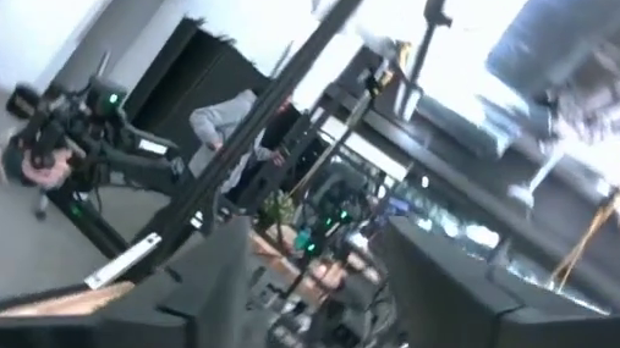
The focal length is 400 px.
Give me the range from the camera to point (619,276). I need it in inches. approximately 162.2 in
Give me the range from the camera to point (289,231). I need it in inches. approximately 80.3 in
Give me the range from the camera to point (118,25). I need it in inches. approximately 149.5 in
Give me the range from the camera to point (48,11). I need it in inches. approximately 132.7 in
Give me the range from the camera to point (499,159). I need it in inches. approximately 167.3 in
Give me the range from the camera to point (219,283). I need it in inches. approximately 2.9 in
